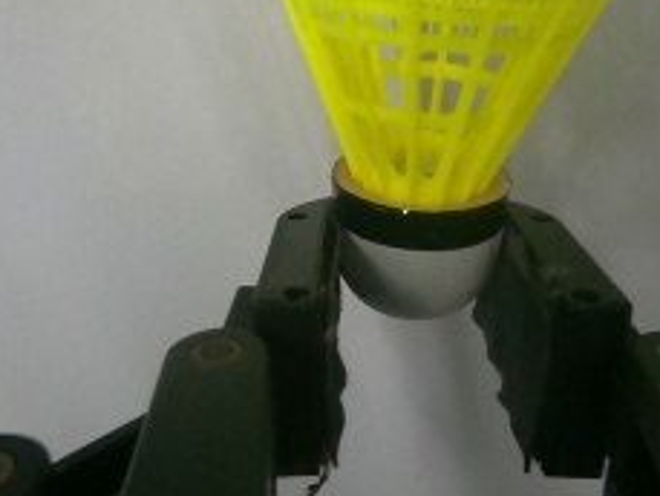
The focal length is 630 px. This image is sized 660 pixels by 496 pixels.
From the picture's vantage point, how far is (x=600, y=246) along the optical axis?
5.02 inches

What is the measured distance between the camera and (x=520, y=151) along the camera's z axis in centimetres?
12.6

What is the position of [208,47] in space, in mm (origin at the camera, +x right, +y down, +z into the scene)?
(-25, -41, 129)

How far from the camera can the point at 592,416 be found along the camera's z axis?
0.073 meters

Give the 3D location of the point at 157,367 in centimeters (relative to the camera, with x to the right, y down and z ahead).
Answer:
(-3.9, 2.7, 14.5)

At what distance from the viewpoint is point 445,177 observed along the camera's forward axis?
0.070m

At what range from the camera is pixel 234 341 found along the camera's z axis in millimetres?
71

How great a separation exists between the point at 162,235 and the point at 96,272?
1.8 centimetres

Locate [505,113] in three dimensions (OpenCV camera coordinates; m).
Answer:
(0.019, -0.015, 0.067)

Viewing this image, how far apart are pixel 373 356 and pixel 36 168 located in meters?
0.085

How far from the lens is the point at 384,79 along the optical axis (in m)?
0.066

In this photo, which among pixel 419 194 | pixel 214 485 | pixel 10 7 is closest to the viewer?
pixel 214 485

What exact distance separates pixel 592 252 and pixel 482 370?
0.034 meters

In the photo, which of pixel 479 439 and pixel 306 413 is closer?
pixel 306 413

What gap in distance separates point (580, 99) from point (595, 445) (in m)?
0.074

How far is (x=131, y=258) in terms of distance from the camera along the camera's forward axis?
14.0 centimetres

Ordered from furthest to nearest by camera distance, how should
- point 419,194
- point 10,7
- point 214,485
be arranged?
1. point 10,7
2. point 419,194
3. point 214,485

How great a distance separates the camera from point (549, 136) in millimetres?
124

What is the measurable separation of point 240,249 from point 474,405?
0.061 metres

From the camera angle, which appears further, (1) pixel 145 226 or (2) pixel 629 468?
(1) pixel 145 226

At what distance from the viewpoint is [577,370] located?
71 mm

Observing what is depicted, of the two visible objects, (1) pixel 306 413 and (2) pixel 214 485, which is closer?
(2) pixel 214 485
